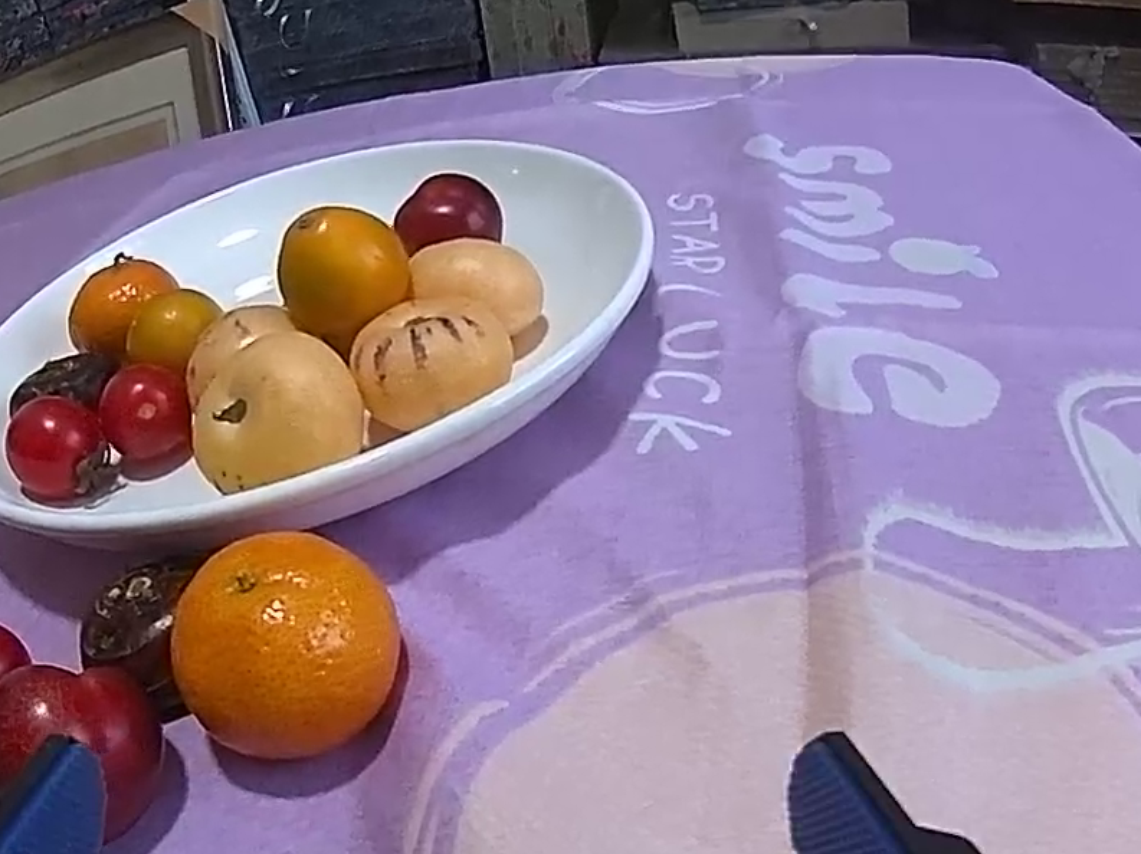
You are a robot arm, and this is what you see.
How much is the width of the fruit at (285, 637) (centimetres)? Looks like 4.6cm.
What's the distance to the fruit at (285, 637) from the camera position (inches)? The depth is 6.4in.
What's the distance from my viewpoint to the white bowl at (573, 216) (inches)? 12.2in, roughly.
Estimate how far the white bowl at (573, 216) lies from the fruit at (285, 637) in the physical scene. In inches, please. 8.3in
